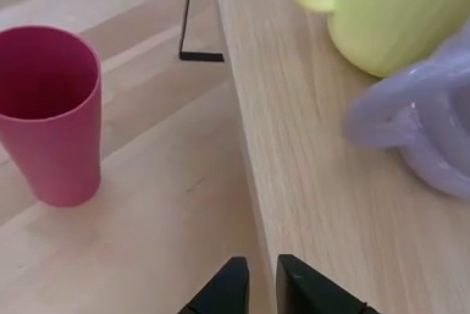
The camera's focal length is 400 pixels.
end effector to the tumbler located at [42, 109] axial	21.6 cm
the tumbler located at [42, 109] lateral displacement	Left: 14.6 cm
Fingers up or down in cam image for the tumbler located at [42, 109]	Up
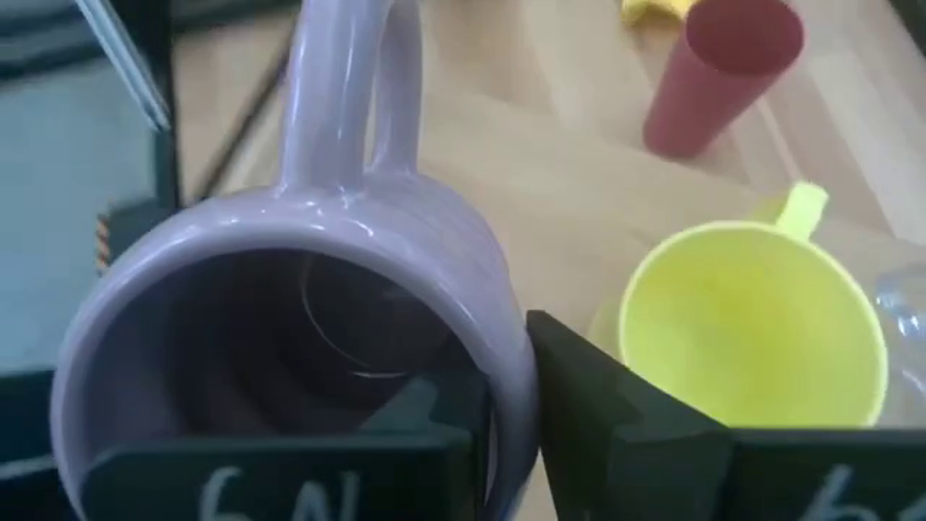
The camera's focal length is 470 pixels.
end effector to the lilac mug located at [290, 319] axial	1.7 cm
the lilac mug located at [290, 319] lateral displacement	Left: 5.7 cm
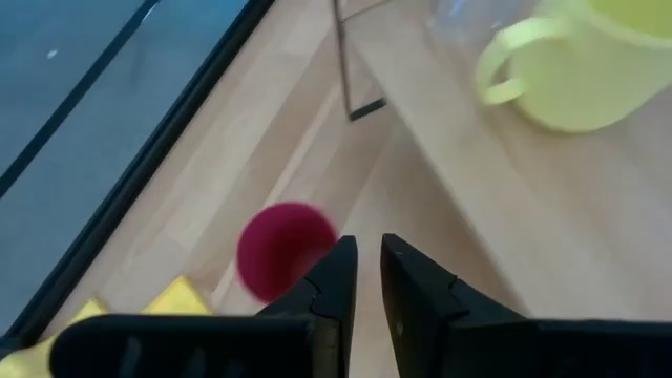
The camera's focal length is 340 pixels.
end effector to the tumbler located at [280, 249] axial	17.5 cm
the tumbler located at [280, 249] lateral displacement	Left: 6.3 cm
